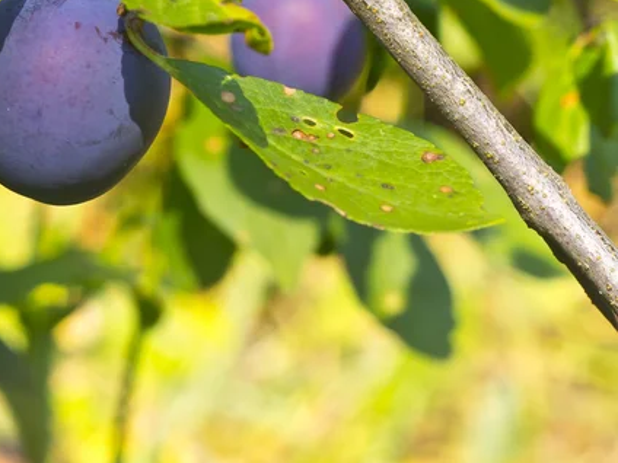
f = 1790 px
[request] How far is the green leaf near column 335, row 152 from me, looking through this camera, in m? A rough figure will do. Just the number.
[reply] 0.25
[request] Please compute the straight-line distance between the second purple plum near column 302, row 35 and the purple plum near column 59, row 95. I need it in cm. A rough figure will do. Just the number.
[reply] 14
